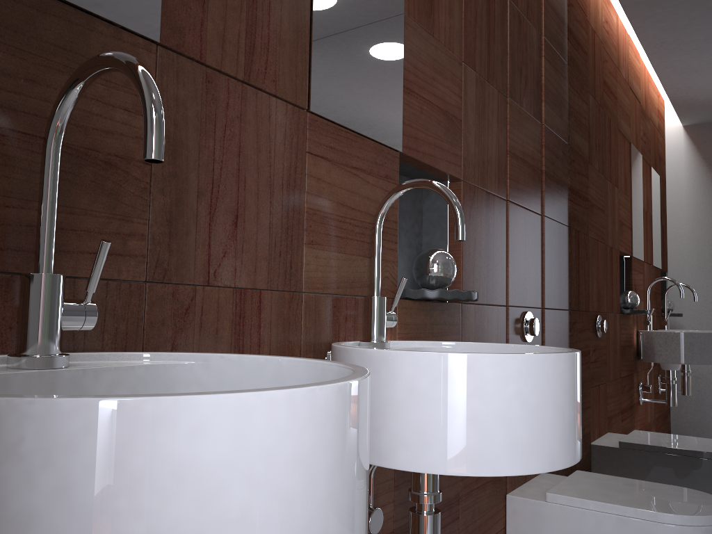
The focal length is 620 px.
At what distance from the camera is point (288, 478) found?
395 millimetres

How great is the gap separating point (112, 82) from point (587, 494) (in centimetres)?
159

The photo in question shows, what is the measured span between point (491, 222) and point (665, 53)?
1066 mm

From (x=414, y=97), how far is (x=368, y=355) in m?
0.72

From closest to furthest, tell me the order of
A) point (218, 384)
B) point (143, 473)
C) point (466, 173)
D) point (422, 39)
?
point (143, 473), point (218, 384), point (422, 39), point (466, 173)

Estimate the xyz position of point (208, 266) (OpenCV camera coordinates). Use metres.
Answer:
(-0.21, 0.00, 0.88)

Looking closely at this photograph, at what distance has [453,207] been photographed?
107cm

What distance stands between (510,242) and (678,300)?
72cm

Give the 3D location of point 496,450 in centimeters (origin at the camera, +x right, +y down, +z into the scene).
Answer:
(19, 25, 84)

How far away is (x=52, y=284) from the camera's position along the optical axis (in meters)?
0.62

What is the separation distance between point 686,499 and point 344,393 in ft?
5.31

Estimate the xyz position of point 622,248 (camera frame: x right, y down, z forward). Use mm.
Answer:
(967, -67, 2237)

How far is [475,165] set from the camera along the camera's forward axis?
167 cm

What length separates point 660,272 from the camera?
2.16 meters

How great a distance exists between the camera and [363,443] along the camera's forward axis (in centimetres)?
49

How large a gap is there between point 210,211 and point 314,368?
1.12ft

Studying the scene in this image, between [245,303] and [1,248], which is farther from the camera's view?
[245,303]

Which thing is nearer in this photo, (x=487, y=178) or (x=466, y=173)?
(x=466, y=173)

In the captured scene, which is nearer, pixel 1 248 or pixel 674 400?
pixel 1 248

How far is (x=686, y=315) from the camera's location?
2104mm

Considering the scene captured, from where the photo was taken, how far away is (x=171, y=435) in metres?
0.35

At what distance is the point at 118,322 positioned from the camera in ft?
2.50

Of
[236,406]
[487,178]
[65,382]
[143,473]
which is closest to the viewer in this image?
[143,473]
